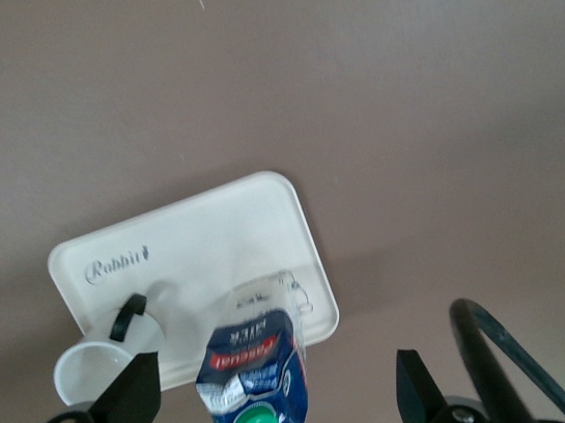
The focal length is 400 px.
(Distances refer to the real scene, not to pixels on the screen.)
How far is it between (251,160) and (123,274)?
206mm

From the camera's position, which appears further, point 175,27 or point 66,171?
point 66,171

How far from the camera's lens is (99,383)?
470 millimetres

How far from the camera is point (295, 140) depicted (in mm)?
445

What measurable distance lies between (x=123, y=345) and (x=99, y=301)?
0.320ft

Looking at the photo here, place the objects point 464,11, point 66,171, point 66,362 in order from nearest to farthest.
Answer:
point 464,11, point 66,362, point 66,171

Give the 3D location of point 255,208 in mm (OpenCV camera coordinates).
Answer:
(-30, -3, 461)

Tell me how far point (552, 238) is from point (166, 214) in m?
0.458

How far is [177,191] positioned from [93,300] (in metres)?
0.173

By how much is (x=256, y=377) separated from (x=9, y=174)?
37.7 centimetres

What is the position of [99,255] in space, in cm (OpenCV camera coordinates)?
(-21.6, 5.2, 48.3)

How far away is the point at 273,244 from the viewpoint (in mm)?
471

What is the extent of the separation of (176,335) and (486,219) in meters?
0.402

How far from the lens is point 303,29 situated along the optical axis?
41.6 centimetres

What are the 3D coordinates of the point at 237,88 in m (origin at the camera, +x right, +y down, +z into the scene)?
(-0.047, -0.132, 0.434)

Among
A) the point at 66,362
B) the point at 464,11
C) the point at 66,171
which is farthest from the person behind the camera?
the point at 66,171

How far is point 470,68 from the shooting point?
41.8 centimetres

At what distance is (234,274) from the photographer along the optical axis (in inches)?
19.01

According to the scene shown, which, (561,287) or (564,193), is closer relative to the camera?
(564,193)

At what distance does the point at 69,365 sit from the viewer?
1.439 feet

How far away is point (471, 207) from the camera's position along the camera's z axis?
1.498 ft

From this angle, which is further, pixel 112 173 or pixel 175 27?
pixel 112 173

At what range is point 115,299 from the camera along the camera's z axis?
49.6 centimetres
